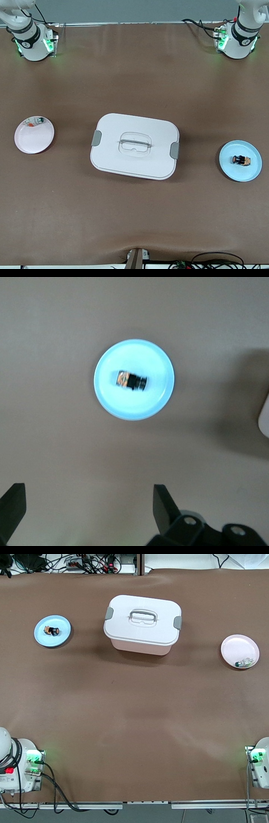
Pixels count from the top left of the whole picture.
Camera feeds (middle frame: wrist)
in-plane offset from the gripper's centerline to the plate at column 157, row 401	right: 14.1 centimeters, up: 6.1 centimeters
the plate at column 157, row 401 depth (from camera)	52.3 centimeters
